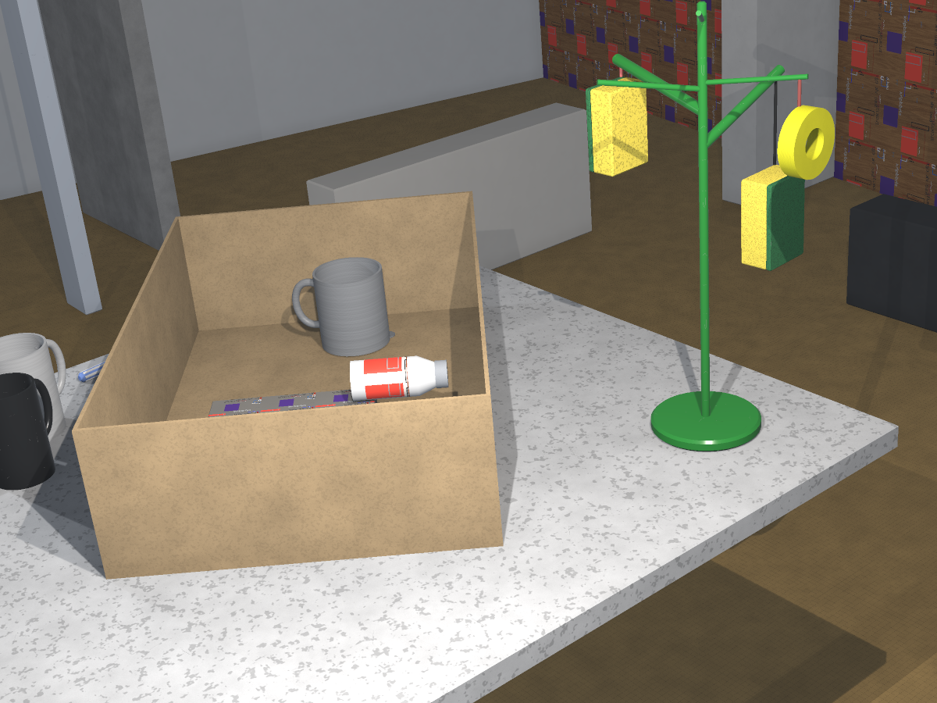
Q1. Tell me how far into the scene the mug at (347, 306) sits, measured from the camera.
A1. ~177 cm

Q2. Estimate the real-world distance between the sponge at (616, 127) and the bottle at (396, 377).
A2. ~36 cm

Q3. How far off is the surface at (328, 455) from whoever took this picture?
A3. ~134 cm

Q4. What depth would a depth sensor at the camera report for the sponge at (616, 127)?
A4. ~151 cm

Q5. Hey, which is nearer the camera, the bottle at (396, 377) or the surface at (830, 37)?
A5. The bottle at (396, 377)

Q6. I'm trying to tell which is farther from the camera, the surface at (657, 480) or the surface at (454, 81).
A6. The surface at (454, 81)

